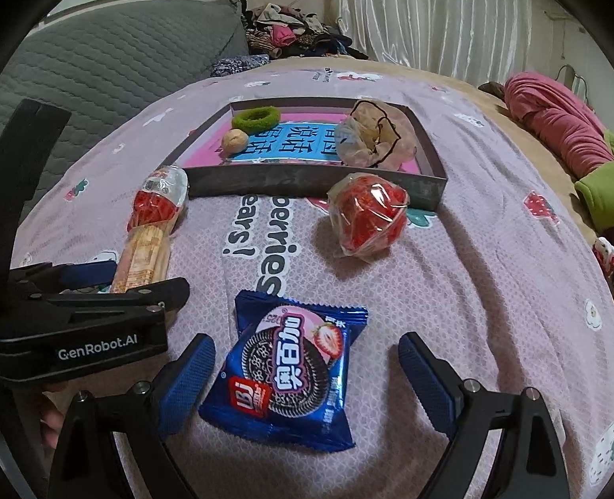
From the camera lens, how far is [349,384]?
0.10m

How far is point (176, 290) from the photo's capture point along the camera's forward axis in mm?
134

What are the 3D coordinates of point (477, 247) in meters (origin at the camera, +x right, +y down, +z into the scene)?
(0.131, -0.004, 0.155)

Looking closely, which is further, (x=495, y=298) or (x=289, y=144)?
(x=289, y=144)

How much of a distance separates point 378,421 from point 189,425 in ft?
0.31

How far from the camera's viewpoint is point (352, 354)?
11.6cm

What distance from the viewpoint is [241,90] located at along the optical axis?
0.50 meters

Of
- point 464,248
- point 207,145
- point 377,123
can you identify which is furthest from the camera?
point 207,145

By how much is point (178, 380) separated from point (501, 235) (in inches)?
10.04

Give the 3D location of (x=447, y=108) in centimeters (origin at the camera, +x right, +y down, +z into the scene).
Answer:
(31.1, -32.3, 41.4)

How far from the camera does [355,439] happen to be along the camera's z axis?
0.280 ft

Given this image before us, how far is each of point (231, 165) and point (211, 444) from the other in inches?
8.53

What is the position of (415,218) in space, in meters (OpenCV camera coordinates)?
(0.095, -0.028, 0.199)

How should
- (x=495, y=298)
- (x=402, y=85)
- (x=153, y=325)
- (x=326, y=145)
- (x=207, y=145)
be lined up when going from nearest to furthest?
(x=153, y=325), (x=495, y=298), (x=326, y=145), (x=207, y=145), (x=402, y=85)

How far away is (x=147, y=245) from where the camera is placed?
150 mm

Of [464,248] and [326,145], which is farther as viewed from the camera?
[326,145]

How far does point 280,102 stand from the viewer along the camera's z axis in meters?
0.36

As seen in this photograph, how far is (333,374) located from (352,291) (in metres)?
0.06

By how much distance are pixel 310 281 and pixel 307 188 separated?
0.10 metres

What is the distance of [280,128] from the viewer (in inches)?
12.92

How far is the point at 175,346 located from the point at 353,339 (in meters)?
0.10

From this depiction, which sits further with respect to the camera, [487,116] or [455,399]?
[487,116]

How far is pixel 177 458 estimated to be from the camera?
0.247 feet
